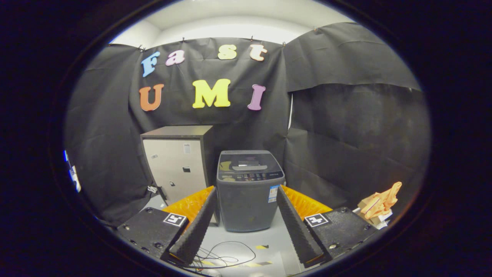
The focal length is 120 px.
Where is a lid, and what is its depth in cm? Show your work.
Location: (246, 166)
Edges: (218, 166), (279, 166)
Span in the image = 279 - 218 = 61 px
True span: about 40.0 cm
Distance = focal length * true span / span in the image = 120 * 40.0 / 61 = 78.7 cm
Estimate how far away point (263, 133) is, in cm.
132.9
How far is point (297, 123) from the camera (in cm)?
112.3
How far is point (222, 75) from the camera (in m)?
1.012
